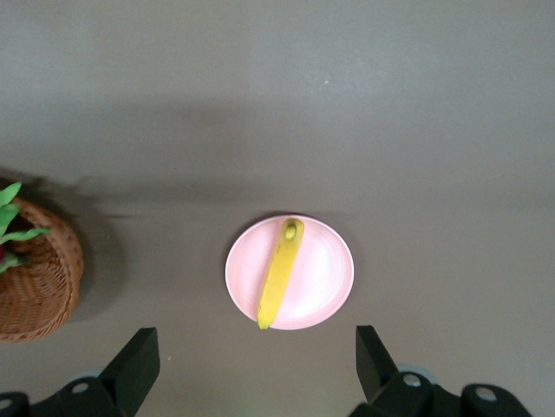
left or right for the banana at column 291, row 232
Answer in a sentence.
=> To bring the tool in line with the banana at column 291, row 232, nudge it right.
The distance from the gripper fingertips to the pink plate at column 321, row 281 is what? Answer in a sentence.
=> From the fingertips, the distance to the pink plate at column 321, row 281 comes to 38.6 cm.
